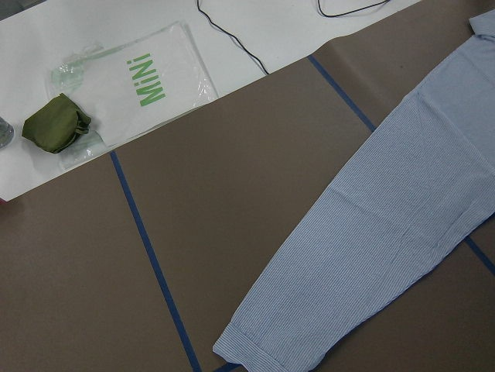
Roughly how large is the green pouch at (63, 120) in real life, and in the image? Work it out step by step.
True span ≈ 11.3 cm
Edge pixels: (35, 143), (79, 108)
Span in pixels = √((79 - 35)² + (143 - 108)²) = 56 px
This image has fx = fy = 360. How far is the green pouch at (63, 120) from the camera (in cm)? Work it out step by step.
Depth = focal length × true span / span in pixels = 360 × 11.3 / 56 = 72.6 cm
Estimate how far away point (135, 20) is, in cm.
93.5
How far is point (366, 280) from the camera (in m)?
0.484
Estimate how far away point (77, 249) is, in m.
0.556
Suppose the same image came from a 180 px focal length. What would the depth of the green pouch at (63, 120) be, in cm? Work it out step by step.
Depth = focal length × true span / span in pixels = 180 × 11.3 / 56 = 36.3 cm
